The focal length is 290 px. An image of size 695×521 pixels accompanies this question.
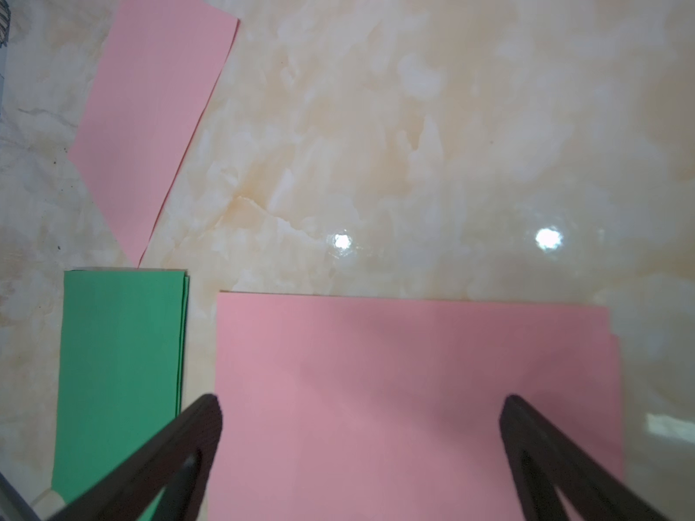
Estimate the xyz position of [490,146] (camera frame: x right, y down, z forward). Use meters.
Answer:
(0.055, -0.041, 0.109)

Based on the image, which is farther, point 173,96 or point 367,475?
point 173,96

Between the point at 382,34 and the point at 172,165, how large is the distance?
0.17 metres

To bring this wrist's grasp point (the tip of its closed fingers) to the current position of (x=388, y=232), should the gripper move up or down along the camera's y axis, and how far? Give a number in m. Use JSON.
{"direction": "up", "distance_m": 0.059}

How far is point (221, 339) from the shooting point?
0.18 m

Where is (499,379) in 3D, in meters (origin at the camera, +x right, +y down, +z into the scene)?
(0.055, 0.040, 0.105)

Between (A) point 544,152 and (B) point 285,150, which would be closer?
(A) point 544,152

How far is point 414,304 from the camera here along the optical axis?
0.12 metres

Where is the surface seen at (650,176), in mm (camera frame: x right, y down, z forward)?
(94, -24, 85)

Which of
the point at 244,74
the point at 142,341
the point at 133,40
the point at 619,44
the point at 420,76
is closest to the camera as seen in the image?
the point at 619,44

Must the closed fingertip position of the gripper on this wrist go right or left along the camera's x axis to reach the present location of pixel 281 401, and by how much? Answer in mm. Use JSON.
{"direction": "left", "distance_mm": 39}

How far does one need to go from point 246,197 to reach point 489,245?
13.7 cm

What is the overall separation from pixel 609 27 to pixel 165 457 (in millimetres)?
178

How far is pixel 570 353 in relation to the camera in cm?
9.4

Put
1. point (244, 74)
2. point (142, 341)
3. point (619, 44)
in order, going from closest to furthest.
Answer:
point (619, 44)
point (244, 74)
point (142, 341)

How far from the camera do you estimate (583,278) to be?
0.305 ft

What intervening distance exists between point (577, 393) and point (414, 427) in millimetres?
59

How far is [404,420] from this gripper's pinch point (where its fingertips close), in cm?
3.5

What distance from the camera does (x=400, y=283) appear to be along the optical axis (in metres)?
0.12

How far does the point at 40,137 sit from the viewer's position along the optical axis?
37.4 centimetres

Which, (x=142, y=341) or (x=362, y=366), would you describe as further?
(x=142, y=341)

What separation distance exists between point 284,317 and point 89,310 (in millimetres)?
223

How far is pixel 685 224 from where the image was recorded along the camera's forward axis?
8.1cm

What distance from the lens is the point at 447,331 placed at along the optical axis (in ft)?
0.38

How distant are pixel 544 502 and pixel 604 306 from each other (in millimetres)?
57

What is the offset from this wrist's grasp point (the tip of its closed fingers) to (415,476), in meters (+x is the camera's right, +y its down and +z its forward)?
(0.022, 0.033, 0.022)

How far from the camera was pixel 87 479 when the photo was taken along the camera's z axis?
25.3cm
